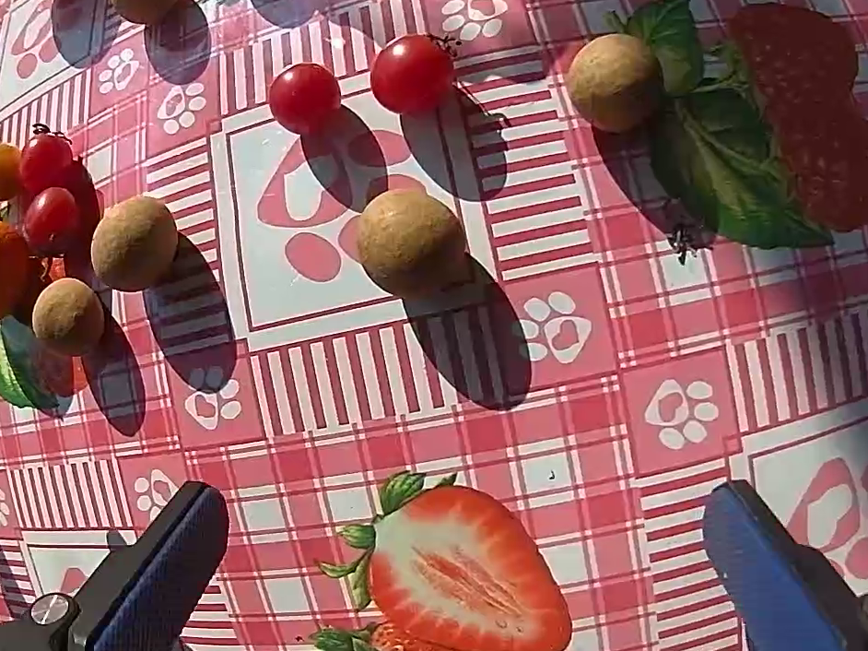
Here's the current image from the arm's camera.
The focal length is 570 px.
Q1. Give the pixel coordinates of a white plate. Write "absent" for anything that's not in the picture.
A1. absent

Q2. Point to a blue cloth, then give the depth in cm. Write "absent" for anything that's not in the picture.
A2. absent

Q3. At which pixel can you see a longan, and how far away, in cm? Write "absent" for anything that's not in the picture.
A3. (409, 241), 12.7 cm

